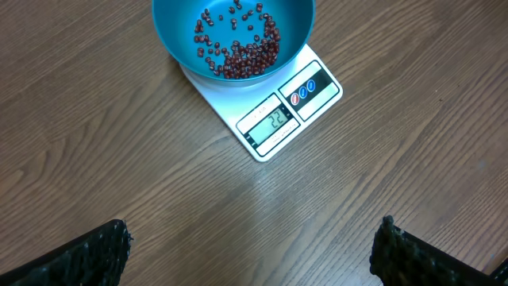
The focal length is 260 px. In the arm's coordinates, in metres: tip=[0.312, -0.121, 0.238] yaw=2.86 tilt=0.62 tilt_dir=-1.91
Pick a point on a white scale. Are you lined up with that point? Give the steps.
White scale: at (268, 107)
Going straight down, the gripper lands at: (247, 199)
Offset right in the image ≈ 0.027 m
Offset up in the image ≈ 0.118 m
Image right, in the arm's axes = (cos(yaw), sin(yaw)) = (cos(2.86), sin(2.86)) = (-0.961, 0.278)
Image up, in the arm's axes = (-sin(yaw), cos(yaw)) = (-0.278, -0.961)
Move = offset right × image right + offset up × image up = 0.027 × (-0.961, 0.278) + 0.118 × (-0.278, -0.961) = (-0.059, -0.106) m
New position = tip + move = (0.312, -0.121) + (-0.059, -0.106) = (0.253, -0.227) m
Length of the move = √((-0.059)² + (-0.106)²) = 0.121 m
Lined up (within 0.02 m)? 0.121 ≥ 0.02, so no
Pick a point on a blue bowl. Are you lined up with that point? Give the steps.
Blue bowl: at (177, 13)
Going straight down, the gripper lands at: (247, 199)
Offset right in the image ≈ -0.084 m
Offset up in the image ≈ 0.214 m
Image right, in the arm's axes = (cos(yaw), sin(yaw)) = (cos(2.86), sin(2.86)) = (-0.961, 0.278)
Image up, in the arm's axes = (-sin(yaw), cos(yaw)) = (-0.278, -0.961)
Move = offset right × image right + offset up × image up = -0.084 × (-0.961, 0.278) + 0.214 × (-0.278, -0.961) = (0.021, -0.229) m
New position = tip + move = (0.312, -0.121) + (0.021, -0.229) = (0.333, -0.350) m
Length of the move = √(0.021² + (-0.229)²) = 0.230 m
Lined up (within 0.02 m)? 0.230 ≥ 0.02, so no
